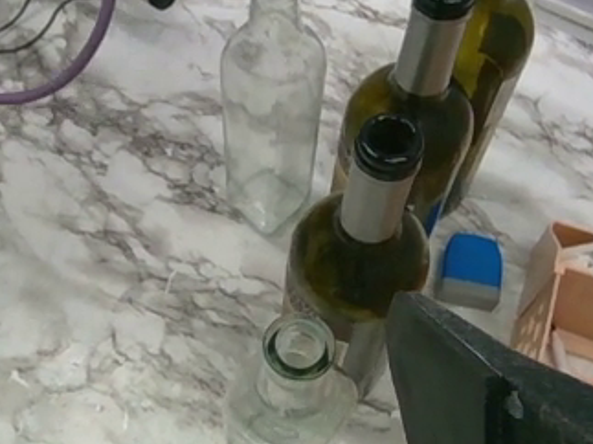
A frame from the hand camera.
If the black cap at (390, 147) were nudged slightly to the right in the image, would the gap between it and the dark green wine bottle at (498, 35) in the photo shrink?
Yes.
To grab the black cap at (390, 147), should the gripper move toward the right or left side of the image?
Right.
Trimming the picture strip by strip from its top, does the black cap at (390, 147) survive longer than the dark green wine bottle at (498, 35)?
Yes.
